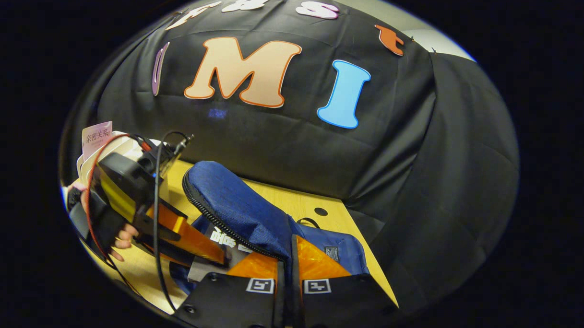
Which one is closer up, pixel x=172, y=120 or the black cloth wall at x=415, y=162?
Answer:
Pixel x=172, y=120, by the look of it.
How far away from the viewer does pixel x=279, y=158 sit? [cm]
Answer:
About 54.0 centimeters from the camera.
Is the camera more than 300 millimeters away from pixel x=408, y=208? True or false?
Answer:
True
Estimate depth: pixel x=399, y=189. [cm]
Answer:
About 61.7 centimeters.
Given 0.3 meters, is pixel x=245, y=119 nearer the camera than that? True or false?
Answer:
False
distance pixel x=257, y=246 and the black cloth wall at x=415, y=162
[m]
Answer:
Roughly 0.797 meters in a straight line.
